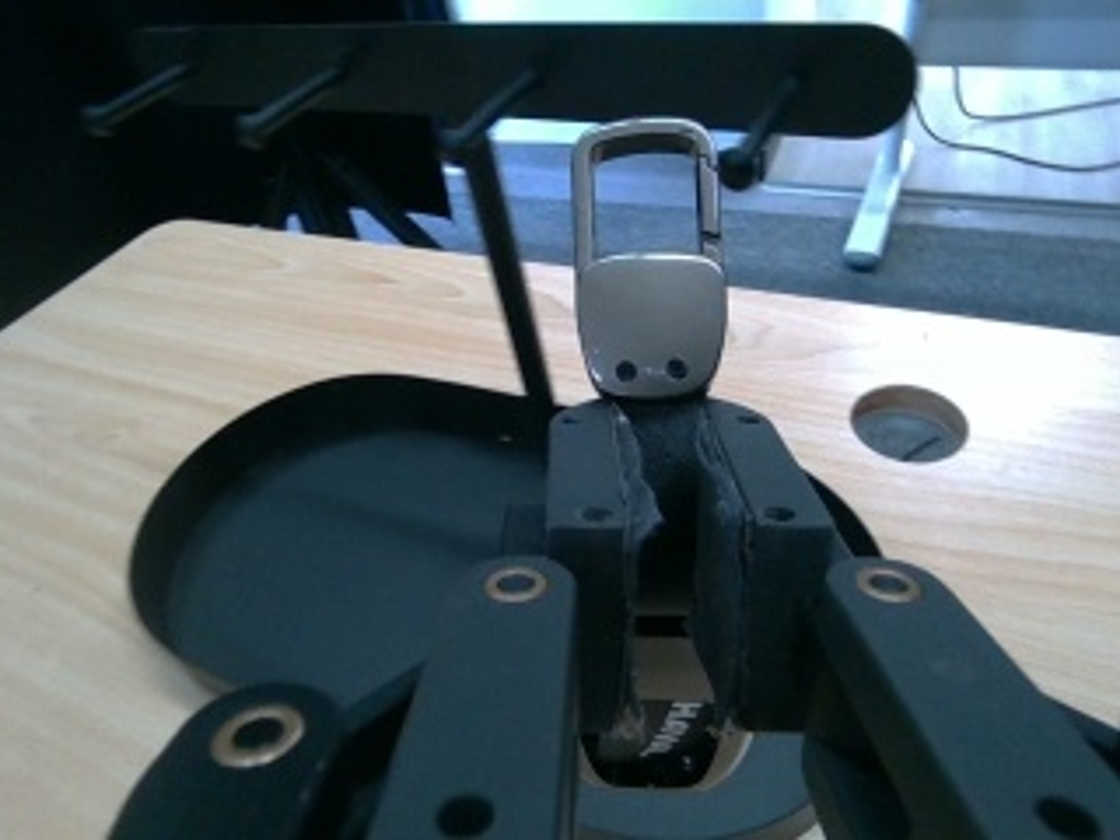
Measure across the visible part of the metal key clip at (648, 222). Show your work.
Physical span ≈ 4.5 cm
Opposite edges: (646, 120), (653, 396)
Apparent span = √((653 − 646)² + (396 − 120)²) = 276 px
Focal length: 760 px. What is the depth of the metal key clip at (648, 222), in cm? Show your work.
Depth = focal length × physical span ÷ apparent span = 760 × 4.5 ÷ 276 = 12.4 cm
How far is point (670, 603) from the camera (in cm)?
9.7
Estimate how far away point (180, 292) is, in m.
0.499
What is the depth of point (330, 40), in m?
0.210
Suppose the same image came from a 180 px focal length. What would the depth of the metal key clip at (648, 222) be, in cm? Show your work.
Depth = focal length × physical span ÷ apparent span = 180 × 4.5 ÷ 276 = 2.9 cm
